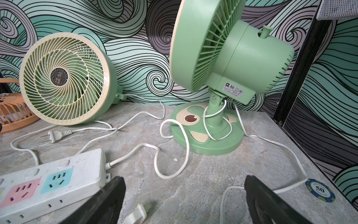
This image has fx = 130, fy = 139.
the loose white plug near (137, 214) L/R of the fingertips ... left
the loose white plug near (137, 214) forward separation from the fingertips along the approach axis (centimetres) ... 4.0
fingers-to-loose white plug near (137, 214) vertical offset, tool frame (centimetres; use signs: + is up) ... -12.5
